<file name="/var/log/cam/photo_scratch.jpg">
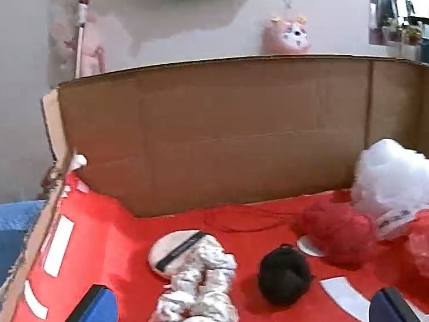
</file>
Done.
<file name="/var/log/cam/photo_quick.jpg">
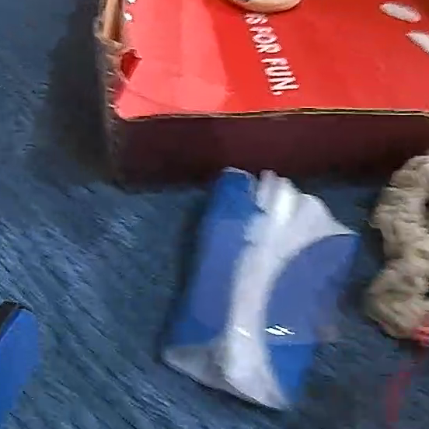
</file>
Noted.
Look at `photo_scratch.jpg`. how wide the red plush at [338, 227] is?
It measures about 1.7 in.
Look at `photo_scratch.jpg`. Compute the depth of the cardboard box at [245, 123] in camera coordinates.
Depth: 11.6 in.
